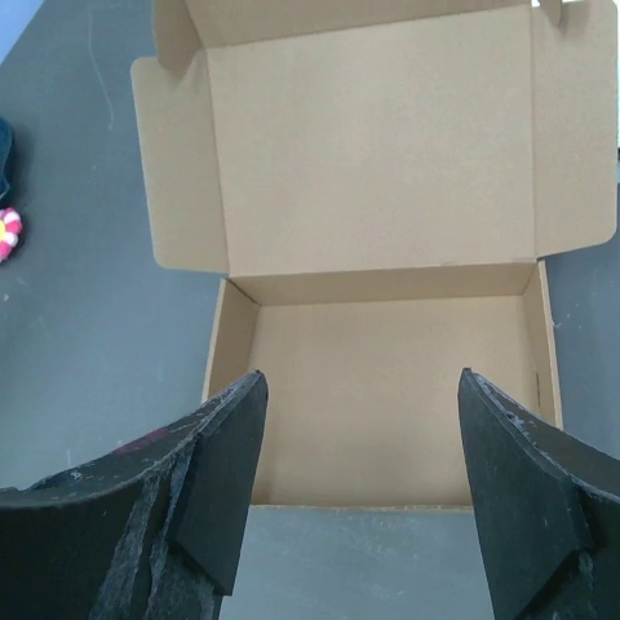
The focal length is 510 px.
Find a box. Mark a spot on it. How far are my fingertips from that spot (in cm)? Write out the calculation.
Where the fingertips would meet: pixel (361, 383), depth ≈ 14.9 cm
Box: pixel (376, 162), depth ≈ 38.9 cm
Forward = object depth - fingertip depth = 38.9 - 14.9 = 24.0 cm
Right of the fingertips ≈ 0.5 cm
Down from the fingertips ≈ -13.7 cm
Distance = √(forward² + right² + down²) = √(24.0² + 0.5² + (-13.7)²) = 27.6 cm
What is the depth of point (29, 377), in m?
0.497
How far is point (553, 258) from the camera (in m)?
0.443
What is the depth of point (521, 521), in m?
0.090
